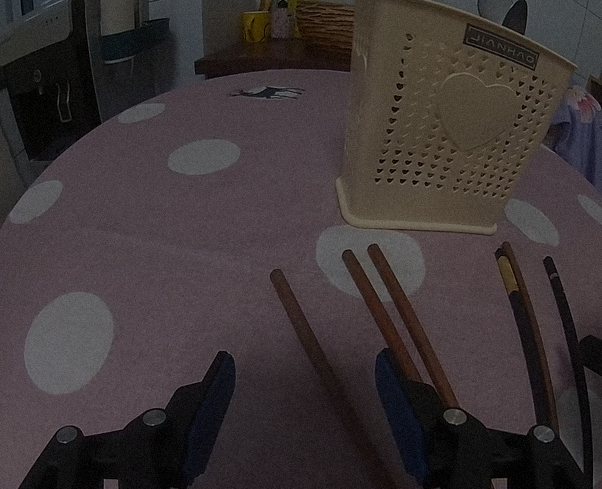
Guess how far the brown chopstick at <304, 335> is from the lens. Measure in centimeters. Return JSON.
{"result_cm": 15.4}
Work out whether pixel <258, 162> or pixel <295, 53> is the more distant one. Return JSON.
{"result": "pixel <295, 53>"}
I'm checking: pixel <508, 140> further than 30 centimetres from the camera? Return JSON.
{"result": false}
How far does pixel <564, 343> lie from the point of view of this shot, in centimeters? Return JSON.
{"result_cm": 15.2}
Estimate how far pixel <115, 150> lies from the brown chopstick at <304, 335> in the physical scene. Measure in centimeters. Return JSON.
{"result_cm": 29.5}
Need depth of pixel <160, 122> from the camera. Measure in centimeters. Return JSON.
{"result_cm": 34.8}
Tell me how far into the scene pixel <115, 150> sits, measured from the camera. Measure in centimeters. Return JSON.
{"result_cm": 29.8}
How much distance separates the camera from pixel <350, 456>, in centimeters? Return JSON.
{"result_cm": 11.3}
